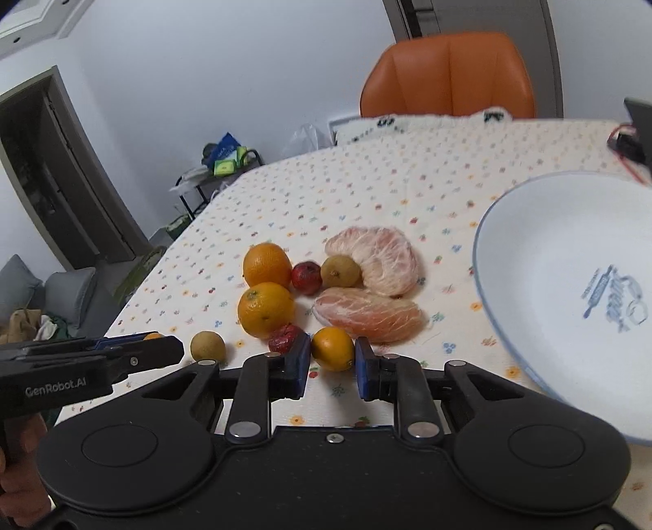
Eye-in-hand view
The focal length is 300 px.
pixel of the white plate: x=549, y=244
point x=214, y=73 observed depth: 149 cm.
